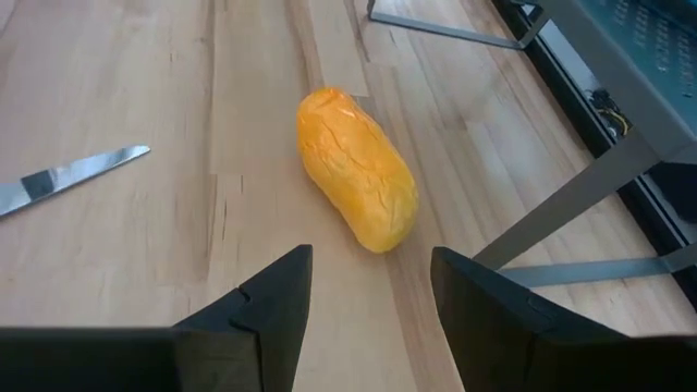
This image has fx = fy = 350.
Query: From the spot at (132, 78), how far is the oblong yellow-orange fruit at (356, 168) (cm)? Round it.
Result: 18 centimetres.
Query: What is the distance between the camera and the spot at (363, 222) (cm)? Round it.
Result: 21 centimetres.
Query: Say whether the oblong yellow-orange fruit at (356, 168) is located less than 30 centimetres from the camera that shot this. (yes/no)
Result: Yes.
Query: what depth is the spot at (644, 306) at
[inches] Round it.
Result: 11 inches.
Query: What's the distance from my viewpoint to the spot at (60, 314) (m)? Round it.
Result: 0.17 metres.
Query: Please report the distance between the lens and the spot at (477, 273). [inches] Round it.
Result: 3 inches.
